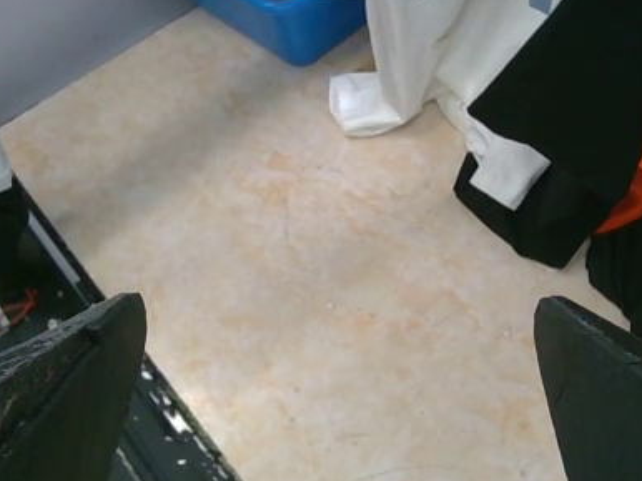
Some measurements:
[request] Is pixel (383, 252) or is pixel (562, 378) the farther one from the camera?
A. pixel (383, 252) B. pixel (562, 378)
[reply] A
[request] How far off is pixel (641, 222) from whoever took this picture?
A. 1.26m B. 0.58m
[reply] B
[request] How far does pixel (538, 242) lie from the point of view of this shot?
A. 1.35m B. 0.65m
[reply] B
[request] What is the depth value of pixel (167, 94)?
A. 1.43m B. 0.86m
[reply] B
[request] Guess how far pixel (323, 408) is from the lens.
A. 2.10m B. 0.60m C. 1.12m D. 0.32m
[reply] B
